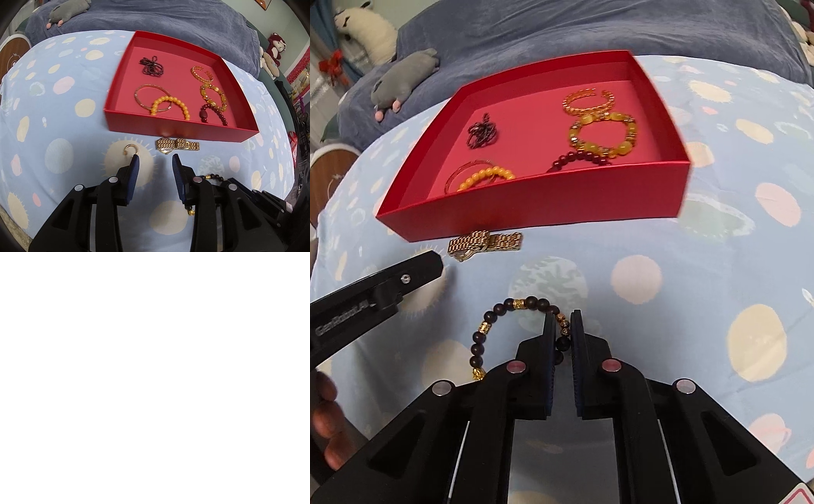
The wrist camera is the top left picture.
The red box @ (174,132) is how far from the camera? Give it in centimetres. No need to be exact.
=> about 15 cm
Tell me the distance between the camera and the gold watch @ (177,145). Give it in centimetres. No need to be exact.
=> about 15 cm
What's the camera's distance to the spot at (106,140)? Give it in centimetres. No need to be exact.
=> about 14 cm
